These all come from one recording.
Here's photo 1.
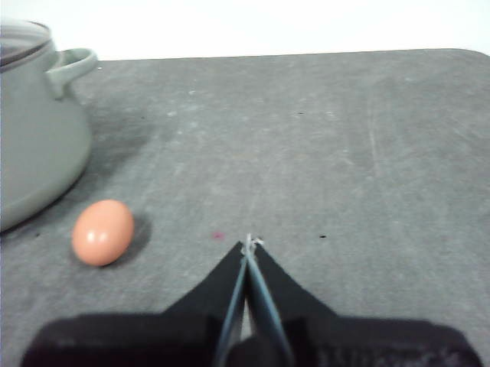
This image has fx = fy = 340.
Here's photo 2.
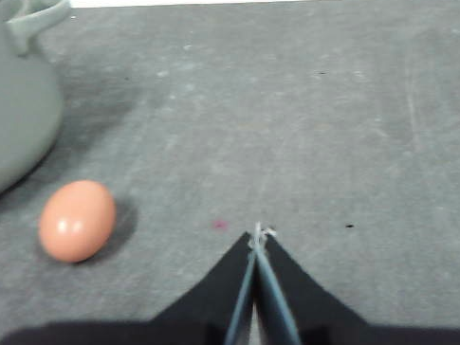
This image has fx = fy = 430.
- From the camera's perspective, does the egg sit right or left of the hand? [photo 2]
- left
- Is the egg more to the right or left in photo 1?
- left
